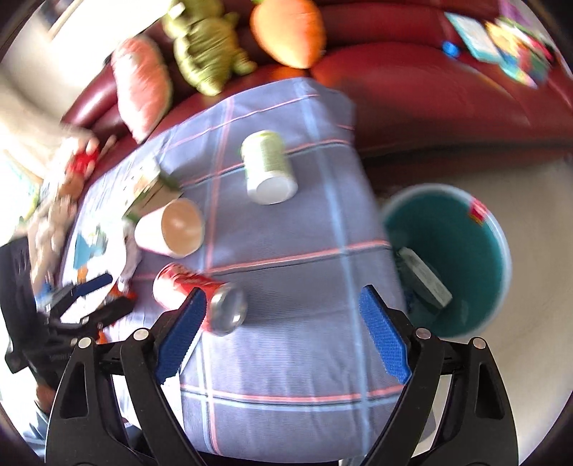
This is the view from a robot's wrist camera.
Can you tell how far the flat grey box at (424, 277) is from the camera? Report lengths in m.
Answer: 0.372 m
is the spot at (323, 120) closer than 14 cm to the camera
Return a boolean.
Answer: false
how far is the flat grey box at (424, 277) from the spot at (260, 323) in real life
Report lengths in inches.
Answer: 13.7 in
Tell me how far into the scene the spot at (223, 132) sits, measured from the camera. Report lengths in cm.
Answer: 39.3 cm
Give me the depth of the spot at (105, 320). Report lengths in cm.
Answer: 12.1 cm
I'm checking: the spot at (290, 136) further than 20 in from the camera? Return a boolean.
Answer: false
